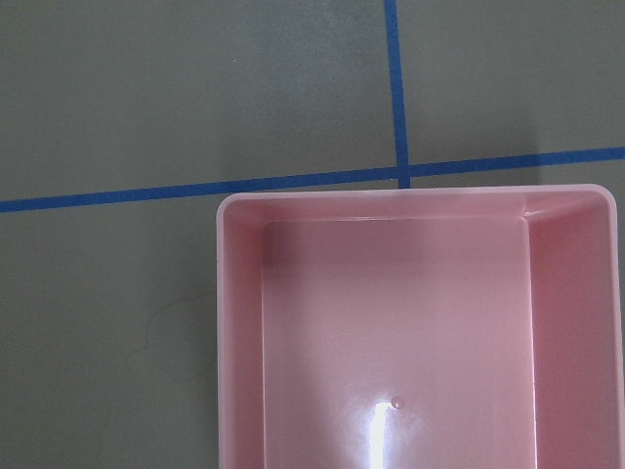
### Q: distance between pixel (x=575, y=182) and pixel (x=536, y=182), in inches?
1.3 in

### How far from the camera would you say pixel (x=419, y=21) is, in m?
0.389 m

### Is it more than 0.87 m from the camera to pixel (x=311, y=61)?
nope

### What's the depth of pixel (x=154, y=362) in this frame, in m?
0.392 m

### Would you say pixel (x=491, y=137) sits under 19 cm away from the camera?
nope

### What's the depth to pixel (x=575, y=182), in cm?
37.7 cm

